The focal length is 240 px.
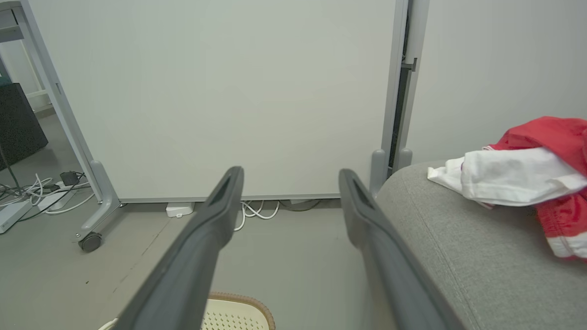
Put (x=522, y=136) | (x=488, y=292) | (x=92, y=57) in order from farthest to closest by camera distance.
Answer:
(x=92, y=57) > (x=522, y=136) > (x=488, y=292)

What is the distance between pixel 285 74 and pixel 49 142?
230.8cm

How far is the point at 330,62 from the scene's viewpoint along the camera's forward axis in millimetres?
633

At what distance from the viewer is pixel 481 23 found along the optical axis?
22.27 inches

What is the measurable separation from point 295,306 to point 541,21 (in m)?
0.919

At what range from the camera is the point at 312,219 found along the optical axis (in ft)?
2.775

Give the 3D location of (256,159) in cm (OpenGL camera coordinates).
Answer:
(-12.1, 1.7, -78.5)

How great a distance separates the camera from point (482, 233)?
27.7cm

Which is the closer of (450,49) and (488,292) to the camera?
(488,292)

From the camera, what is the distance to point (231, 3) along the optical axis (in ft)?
1.900

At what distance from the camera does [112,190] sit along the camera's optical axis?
0.876 meters

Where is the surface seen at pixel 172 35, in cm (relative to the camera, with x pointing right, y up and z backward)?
(-31.7, 33.8, -62.1)

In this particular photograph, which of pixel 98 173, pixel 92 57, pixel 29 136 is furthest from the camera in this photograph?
pixel 29 136

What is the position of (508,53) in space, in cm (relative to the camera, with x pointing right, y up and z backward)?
(54.7, 28.5, -59.2)

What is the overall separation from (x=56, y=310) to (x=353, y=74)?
3.282 feet

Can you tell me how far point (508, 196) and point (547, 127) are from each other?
11.3 cm

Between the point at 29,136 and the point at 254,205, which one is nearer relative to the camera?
the point at 254,205

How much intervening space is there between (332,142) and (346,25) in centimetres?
31.4

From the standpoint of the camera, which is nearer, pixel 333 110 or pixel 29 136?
pixel 333 110

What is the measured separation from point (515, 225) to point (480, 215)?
3.6 cm

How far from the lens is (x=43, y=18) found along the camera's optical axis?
60.8 cm

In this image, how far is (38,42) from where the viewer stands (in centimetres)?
63.8

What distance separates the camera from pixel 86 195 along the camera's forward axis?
42.31 inches
